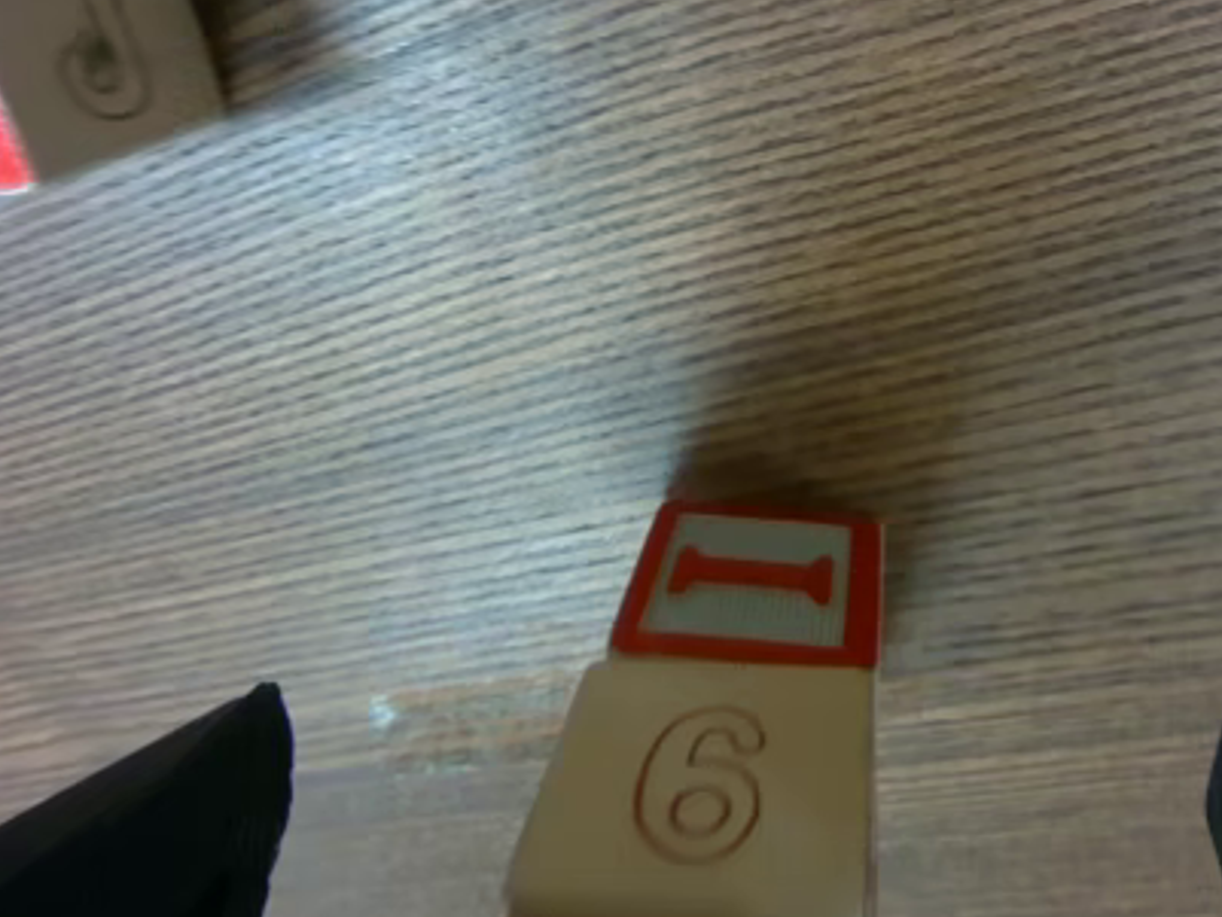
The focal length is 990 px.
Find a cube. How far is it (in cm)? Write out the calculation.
Location: (702, 817)
Opposite edges: (541, 790), (870, 802)
Span in pixels = √((870 − 541)² + (802 − 790)²) = 329 px
True span ≈ 3.0 cm
Depth = focal length × true span ÷ span in pixels = 990 × 3.0 ÷ 329 = 9.0 cm
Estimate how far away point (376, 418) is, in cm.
13.6
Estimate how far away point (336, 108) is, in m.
0.12
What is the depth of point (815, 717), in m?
0.10
